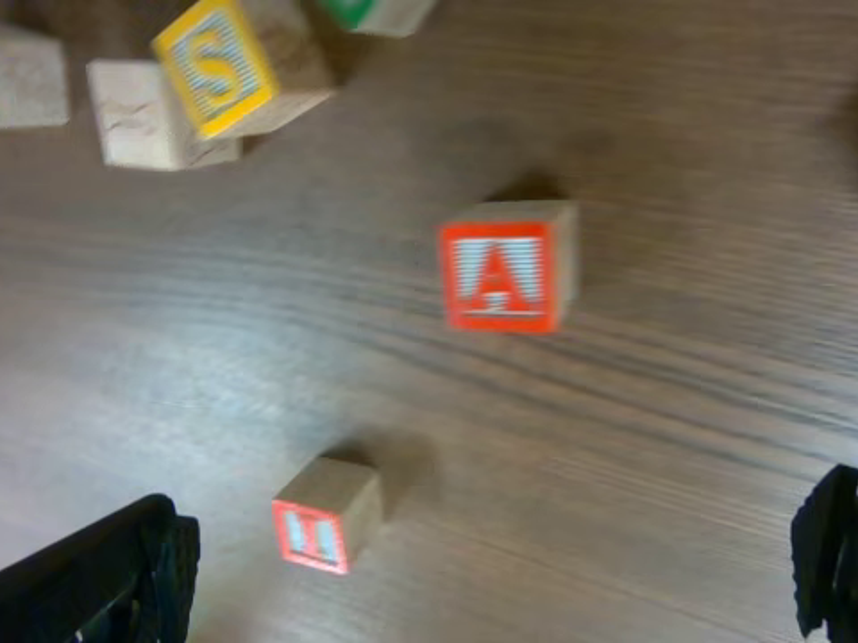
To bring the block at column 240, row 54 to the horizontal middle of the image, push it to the right.
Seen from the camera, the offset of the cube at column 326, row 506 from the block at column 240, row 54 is 1 centimeter right, 14 centimeters down and 6 centimeters forward.
